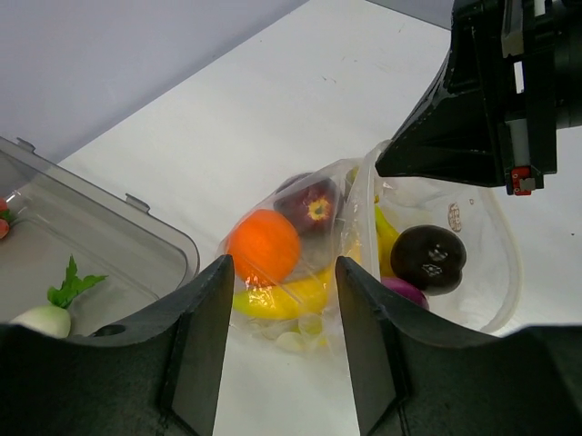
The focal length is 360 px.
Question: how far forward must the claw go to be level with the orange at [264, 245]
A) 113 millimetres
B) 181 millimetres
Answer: A)

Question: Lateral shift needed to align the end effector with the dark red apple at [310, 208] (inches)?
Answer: 0.7 inches to the right

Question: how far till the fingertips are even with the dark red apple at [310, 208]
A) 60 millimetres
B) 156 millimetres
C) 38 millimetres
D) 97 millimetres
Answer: B)

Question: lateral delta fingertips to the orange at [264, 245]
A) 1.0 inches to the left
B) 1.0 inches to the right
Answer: A)

